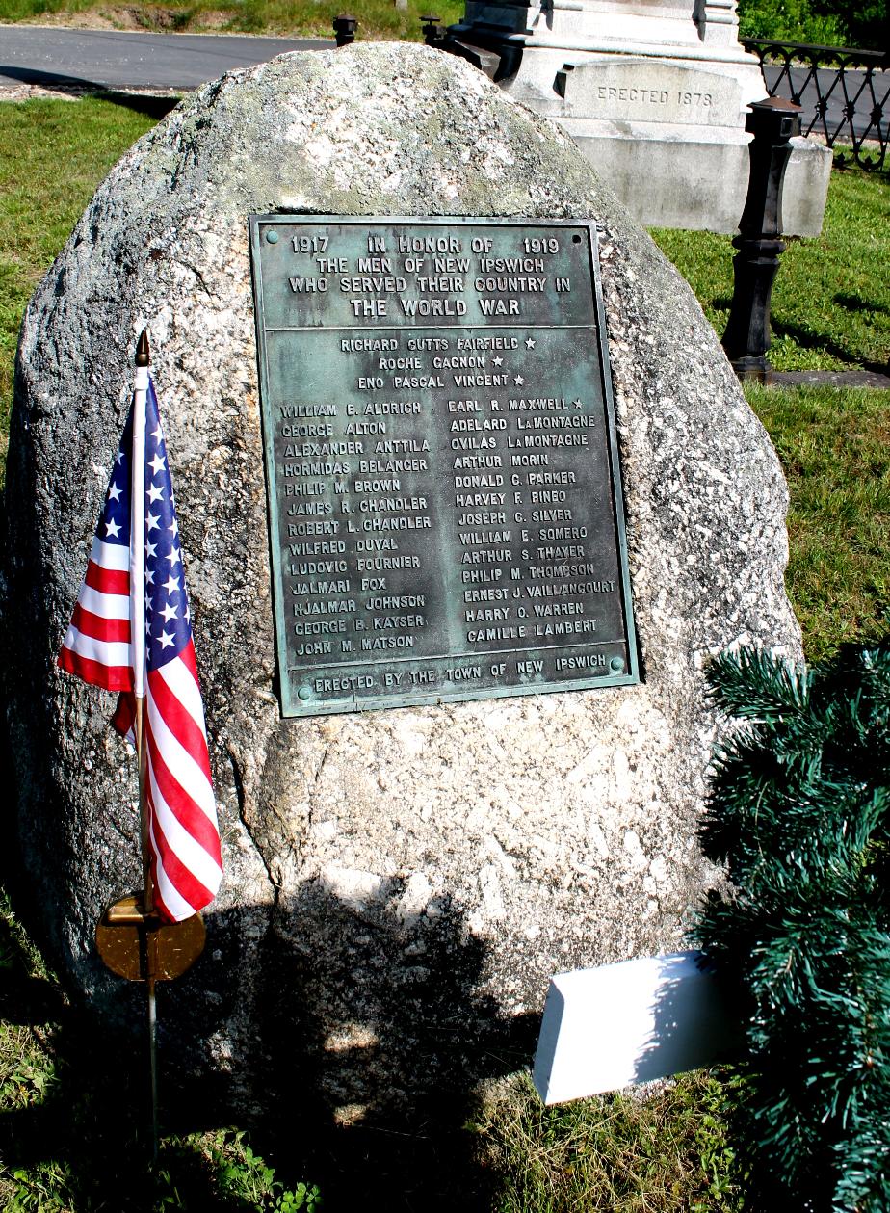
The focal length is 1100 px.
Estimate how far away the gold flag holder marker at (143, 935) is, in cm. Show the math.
Edge pixels: (95, 939), (206, 939)
True size across the line of sight ≈ 25.4 cm
Size in the image = 206 − 95 = 111 px
Depth = focal length × true size / size in the image = 1100 × 25.4 / 111 = 251.7 cm
